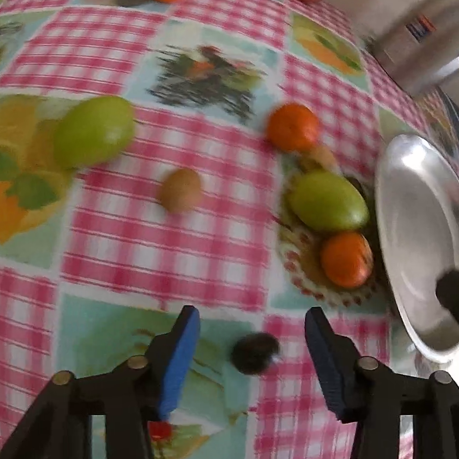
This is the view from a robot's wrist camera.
- how far is the steel plate at (x=425, y=220) from the brown fruit at (x=181, y=188) in real life
(in meters)
= 0.262
- Check whether the width of the brown fruit at (x=181, y=188) is under 0.01 metres. Answer yes or no.
= No
- Farther one, the steel plate or the orange at (x=346, y=254)?
= steel plate
